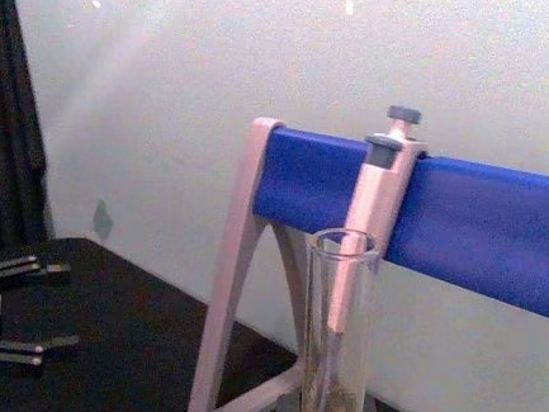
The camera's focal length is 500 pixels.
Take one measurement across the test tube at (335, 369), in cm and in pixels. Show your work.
Real span ≈ 1.5 cm
Edges: (305, 367), (366, 371)
Span in pixels = √((366 − 305)² + (371 − 367)²) = 61 px
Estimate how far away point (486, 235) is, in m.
0.266
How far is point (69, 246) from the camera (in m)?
0.836
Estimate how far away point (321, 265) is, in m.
0.111
